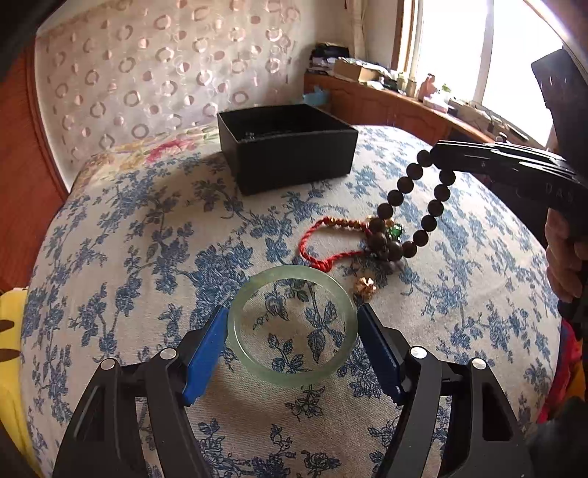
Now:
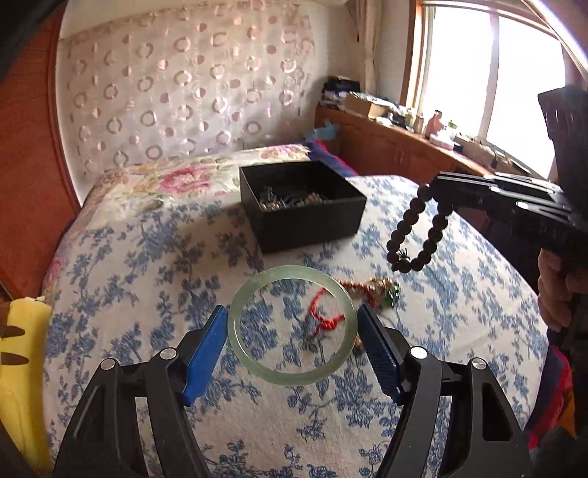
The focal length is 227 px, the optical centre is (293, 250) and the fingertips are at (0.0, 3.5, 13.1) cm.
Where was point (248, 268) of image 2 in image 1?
[226, 211]
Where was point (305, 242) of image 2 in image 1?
[291, 181]
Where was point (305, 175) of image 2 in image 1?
[289, 118]
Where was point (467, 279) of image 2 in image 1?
[476, 226]
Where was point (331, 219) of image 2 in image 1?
[319, 153]
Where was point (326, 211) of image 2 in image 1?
[312, 143]
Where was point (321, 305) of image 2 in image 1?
[311, 246]
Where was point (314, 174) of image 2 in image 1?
[300, 117]
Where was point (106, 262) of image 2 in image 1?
[80, 228]
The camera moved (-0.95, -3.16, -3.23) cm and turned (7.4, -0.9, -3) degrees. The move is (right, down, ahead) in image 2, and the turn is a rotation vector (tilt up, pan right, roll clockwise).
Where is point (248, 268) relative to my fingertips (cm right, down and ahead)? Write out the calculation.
In image 1: (226, 211)
Lens distortion: too large to triangulate
Estimated depth: about 23.3 cm
Right of the camera = (x - centre x) * depth / focal length = (248 - 293) * 23.3 / 227 = -4.6 cm
Down from the camera = (y - centre y) * depth / focal length = (268 - 250) * 23.3 / 227 = 1.8 cm
From the fingertips = (right, down, depth) - fingertips = (-4.6, 1.8, 23.3) - (0.0, 3.5, 13.1) = (-4.6, -1.7, 10.2) cm
Would closing now pinch that exact spot? no
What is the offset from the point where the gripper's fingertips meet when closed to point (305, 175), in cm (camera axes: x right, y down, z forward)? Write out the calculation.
In image 1: (289, 118)
Lens distortion: too large to triangulate
Estimated depth: about 33.9 cm
Right of the camera: about 1.8 cm
Down from the camera: about -11.6 cm
From the fingertips = (right, down, depth) - fingertips = (1.8, -11.6, 33.9) - (0.0, 3.5, 13.1) = (1.8, -15.1, 20.8) cm
Would closing now pinch that exact spot? no
